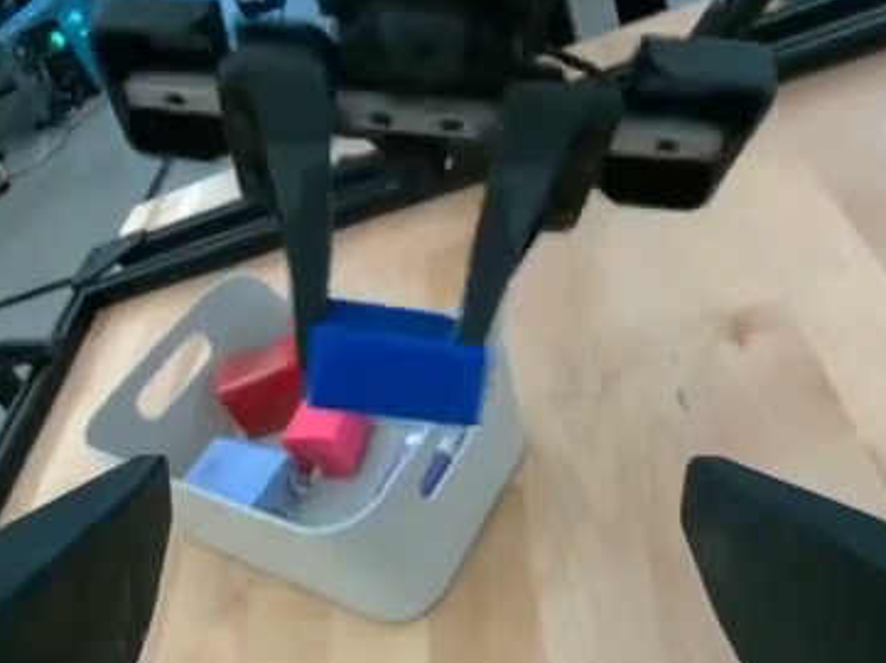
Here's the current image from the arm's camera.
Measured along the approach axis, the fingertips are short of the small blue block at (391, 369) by 0.048 m.
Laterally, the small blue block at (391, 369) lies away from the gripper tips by 0.003 m to the left.
